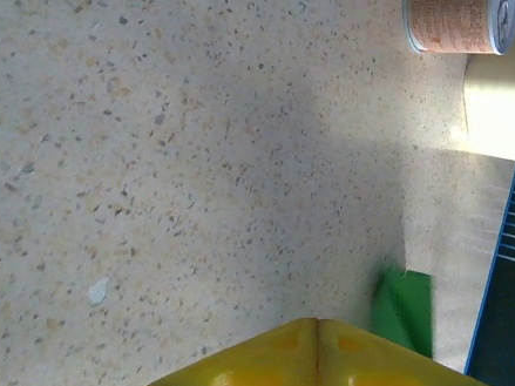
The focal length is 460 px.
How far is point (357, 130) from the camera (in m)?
0.309
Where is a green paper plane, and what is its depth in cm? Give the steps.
Position in the image: (405, 306)
Edges: (370, 310), (433, 310)
Apparent size = 433 - 370 = 63 px
True size ≈ 5.2 cm
Distance from the camera = focal length · true size / apparent size = 460 · 5.2 / 63 = 38.0 cm
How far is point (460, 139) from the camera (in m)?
0.481
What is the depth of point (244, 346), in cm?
7.8
